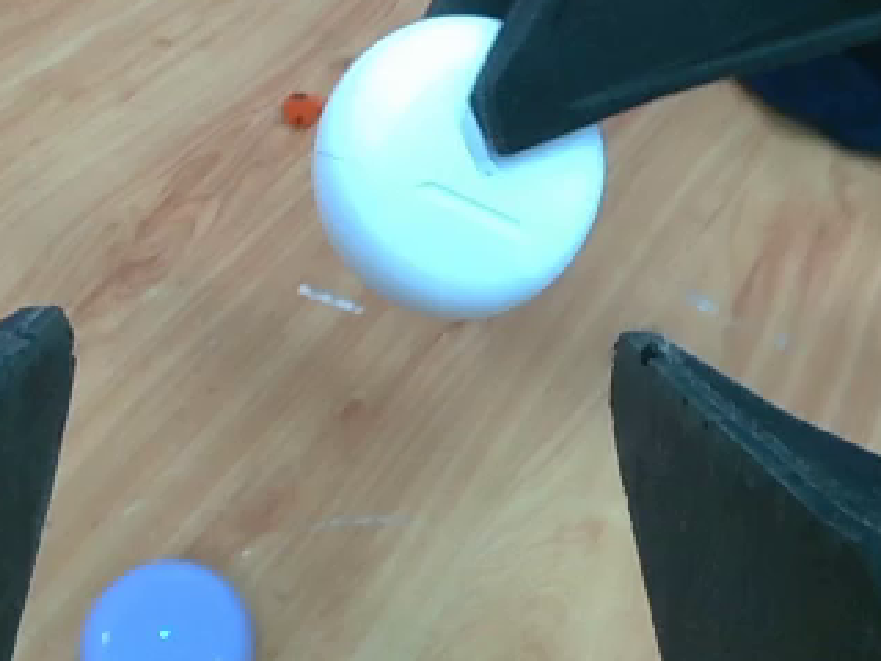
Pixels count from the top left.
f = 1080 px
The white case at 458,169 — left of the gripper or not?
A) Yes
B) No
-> B) No
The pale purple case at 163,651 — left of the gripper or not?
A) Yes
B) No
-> A) Yes
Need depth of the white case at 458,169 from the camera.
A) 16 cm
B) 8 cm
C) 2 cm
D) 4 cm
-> A) 16 cm
